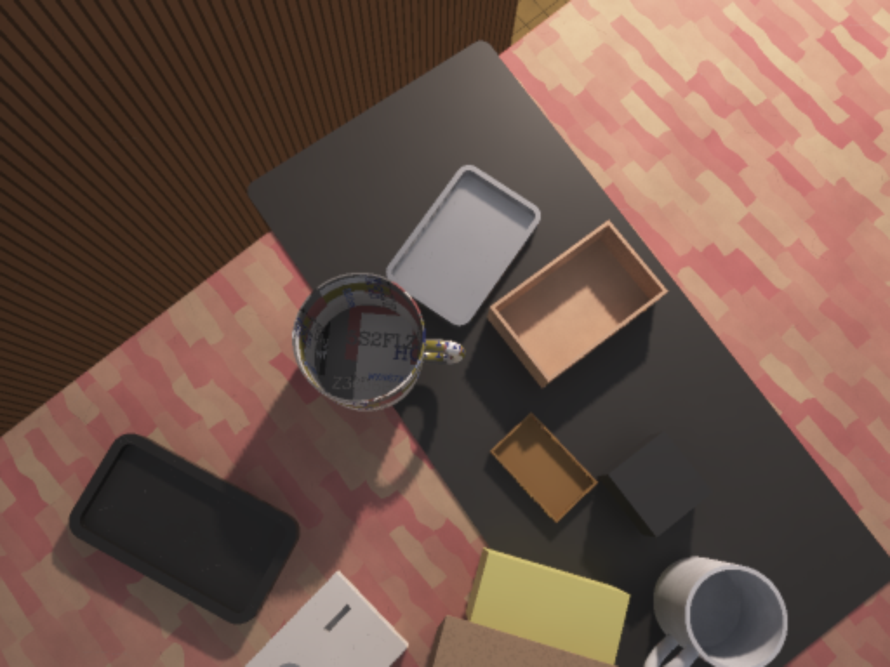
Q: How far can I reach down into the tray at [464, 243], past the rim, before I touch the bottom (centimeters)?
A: 1.1 cm
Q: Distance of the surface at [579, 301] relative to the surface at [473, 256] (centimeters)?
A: 9.6 cm
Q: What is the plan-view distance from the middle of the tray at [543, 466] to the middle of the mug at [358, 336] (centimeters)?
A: 16.6 cm
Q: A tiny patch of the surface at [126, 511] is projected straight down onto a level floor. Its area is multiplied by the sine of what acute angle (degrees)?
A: 90°
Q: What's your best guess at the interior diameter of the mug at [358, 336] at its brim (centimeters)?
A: 9.2 cm
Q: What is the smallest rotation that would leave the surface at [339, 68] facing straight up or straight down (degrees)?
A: 90°
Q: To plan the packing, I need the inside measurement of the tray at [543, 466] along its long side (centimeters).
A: 7.1 cm
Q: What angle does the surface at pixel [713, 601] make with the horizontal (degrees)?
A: 0°
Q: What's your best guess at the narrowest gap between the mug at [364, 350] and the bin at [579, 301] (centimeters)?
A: 3.9 cm
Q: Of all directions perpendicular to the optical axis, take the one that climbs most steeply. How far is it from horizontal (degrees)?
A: 12°
